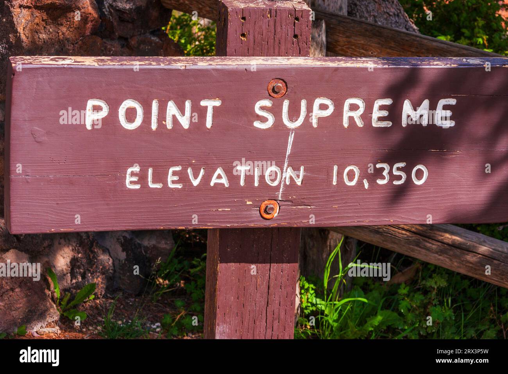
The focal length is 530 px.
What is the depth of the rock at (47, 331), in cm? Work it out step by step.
Opposite edges: (35, 332), (60, 329)
Real span ≈ 16.5 cm
Span in pixels = √((60 − 35)² + (332 − 329)²) = 25 px
Distance = focal length × real span ÷ span in pixels = 530 × 16.5 ÷ 25 = 349.8 cm
